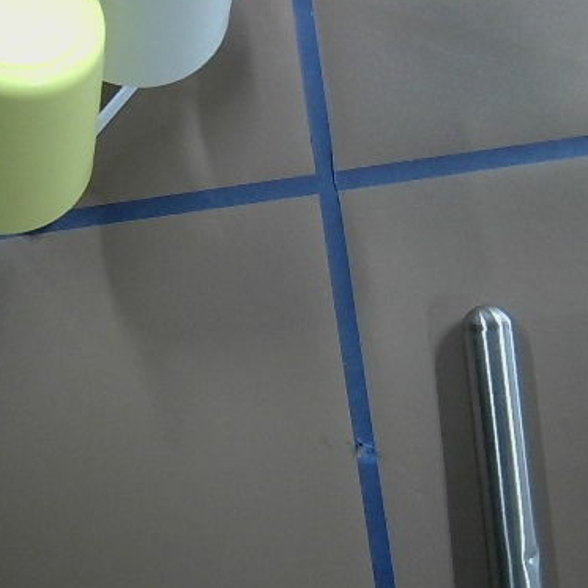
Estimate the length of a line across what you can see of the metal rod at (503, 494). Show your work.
Physical size ≈ 2.0 cm
Endpoints: (486, 496), (530, 492)
Size in the image = √((530 − 486)² + (496 − 492)²) = 44 px
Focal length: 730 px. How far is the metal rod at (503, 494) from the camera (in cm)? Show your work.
Depth = focal length × physical size / size in the image = 730 × 2.0 / 44 = 33.2 cm
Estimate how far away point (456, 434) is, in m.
0.360
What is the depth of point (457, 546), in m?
0.360
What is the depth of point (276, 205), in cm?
35.9
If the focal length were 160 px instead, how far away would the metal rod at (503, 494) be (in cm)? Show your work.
Depth = focal length × physical size / size in the image = 160 × 2.0 / 44 = 7.3 cm
